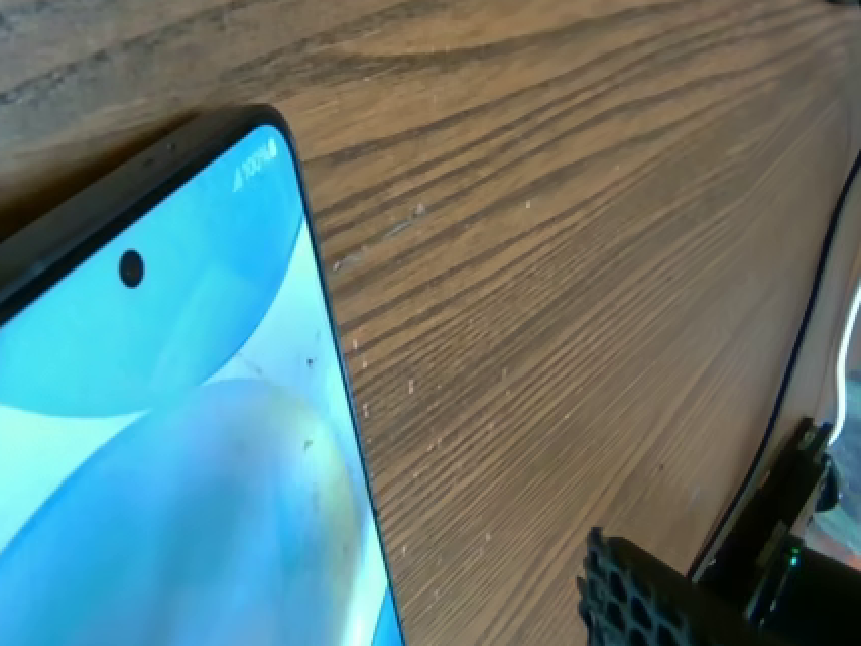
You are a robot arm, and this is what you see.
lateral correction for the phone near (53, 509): Left
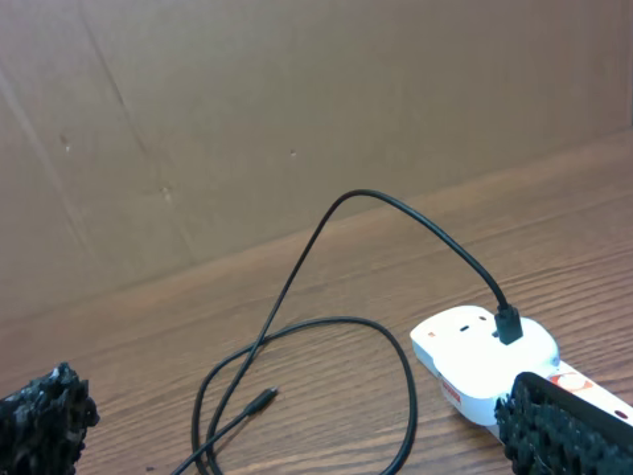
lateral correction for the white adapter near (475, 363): Right
